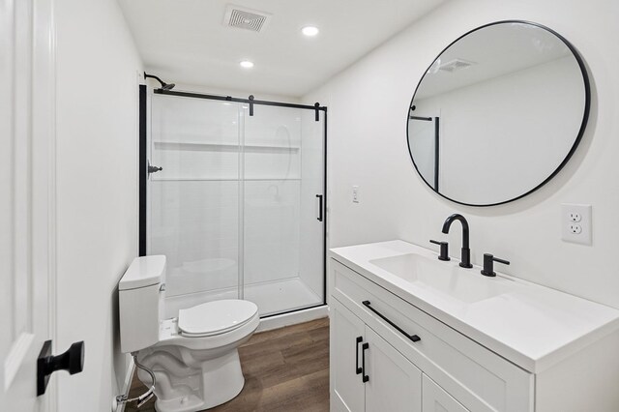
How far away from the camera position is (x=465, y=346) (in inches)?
34.5

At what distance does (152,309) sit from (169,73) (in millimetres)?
2159

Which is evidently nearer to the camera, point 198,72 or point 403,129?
point 403,129

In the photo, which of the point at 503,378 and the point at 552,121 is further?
the point at 552,121

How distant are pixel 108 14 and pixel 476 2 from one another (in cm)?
176

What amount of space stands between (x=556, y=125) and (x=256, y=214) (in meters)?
2.43

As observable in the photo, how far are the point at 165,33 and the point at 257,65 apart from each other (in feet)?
2.47

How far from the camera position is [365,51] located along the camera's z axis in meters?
2.21

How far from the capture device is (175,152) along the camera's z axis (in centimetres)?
277

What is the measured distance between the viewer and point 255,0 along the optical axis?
5.30ft

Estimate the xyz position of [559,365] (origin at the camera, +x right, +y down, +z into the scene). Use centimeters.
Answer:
(64, 41, 77)

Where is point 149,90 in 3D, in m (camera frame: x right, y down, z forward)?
(-1.32, -0.95, 2.46)

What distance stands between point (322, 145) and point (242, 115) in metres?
0.81

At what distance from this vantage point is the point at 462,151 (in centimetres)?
154

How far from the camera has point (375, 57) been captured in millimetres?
2150

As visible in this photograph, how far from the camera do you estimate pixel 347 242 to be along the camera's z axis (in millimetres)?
2580

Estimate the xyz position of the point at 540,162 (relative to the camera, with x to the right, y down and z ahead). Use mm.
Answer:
(922, -172, 1195)

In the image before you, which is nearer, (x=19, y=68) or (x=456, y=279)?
(x=19, y=68)

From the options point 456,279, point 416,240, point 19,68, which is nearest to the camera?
point 19,68

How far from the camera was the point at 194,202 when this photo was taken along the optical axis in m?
2.86

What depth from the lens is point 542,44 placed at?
3.88 ft

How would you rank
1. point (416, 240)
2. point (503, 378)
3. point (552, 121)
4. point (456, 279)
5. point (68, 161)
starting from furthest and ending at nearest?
1. point (416, 240)
2. point (456, 279)
3. point (552, 121)
4. point (68, 161)
5. point (503, 378)

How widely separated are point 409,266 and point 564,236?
67 centimetres
